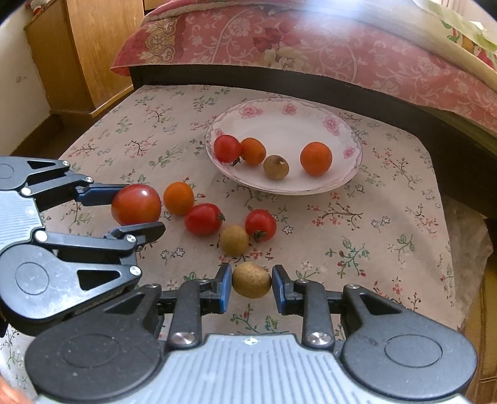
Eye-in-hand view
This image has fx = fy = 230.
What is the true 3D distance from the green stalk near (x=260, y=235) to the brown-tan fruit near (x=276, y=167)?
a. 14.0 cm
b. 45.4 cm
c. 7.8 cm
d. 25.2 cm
c

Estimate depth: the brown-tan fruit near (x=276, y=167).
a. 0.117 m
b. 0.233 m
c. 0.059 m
b

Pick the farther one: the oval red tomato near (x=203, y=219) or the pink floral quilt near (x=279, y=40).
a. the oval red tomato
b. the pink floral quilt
b

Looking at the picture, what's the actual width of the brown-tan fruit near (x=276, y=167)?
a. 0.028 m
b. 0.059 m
a

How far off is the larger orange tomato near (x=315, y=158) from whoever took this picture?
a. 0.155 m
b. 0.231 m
b

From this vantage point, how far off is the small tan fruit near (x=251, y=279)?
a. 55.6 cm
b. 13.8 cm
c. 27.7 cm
b

